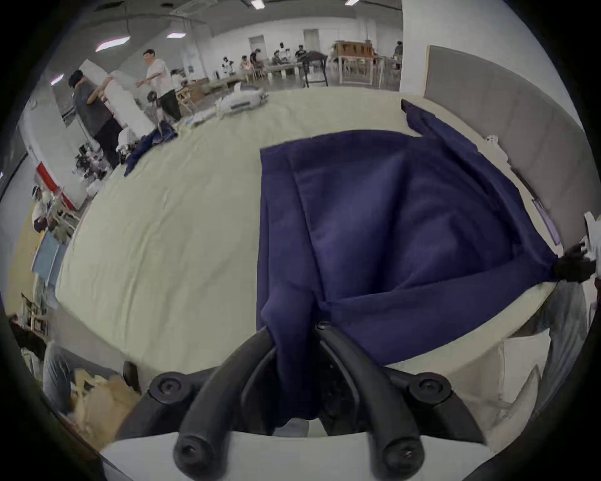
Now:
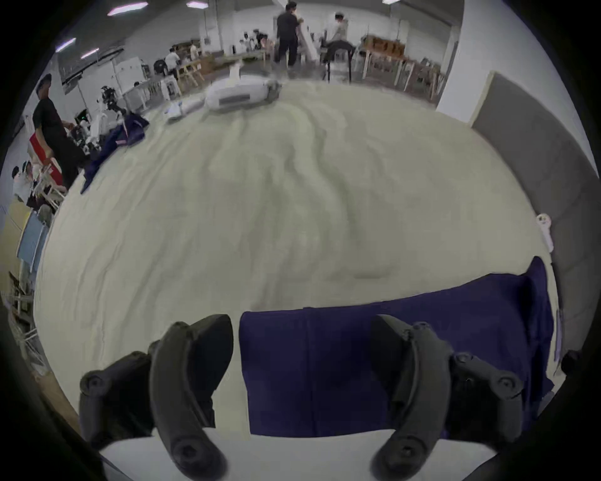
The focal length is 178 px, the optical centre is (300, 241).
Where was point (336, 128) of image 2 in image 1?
[304, 109]
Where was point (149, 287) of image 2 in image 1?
[209, 169]
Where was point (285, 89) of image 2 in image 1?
[272, 96]
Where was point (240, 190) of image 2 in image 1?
[256, 134]
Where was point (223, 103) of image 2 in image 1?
[233, 108]
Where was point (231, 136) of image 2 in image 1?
[245, 121]
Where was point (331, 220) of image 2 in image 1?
[300, 133]
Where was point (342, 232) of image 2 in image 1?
[305, 135]
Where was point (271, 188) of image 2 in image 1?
[271, 131]
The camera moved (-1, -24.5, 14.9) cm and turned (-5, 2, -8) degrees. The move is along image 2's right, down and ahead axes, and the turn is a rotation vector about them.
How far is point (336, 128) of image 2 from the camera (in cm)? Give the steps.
In image 1: (304, 109)
Lens distortion: too large to triangulate
Depth by eye ≈ 27.6 cm
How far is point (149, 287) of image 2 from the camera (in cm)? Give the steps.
In image 1: (209, 169)
Lens distortion: too large to triangulate
Depth by eye ≈ 14.1 cm
